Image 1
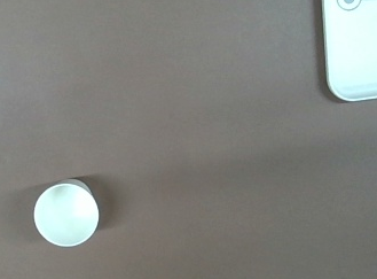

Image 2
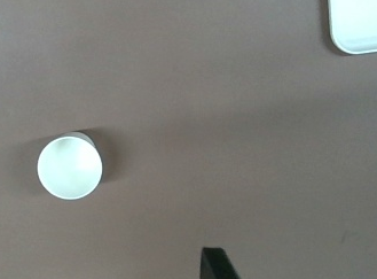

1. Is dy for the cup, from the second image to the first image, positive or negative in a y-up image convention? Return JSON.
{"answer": "negative"}
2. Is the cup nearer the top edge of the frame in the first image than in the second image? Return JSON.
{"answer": "no"}
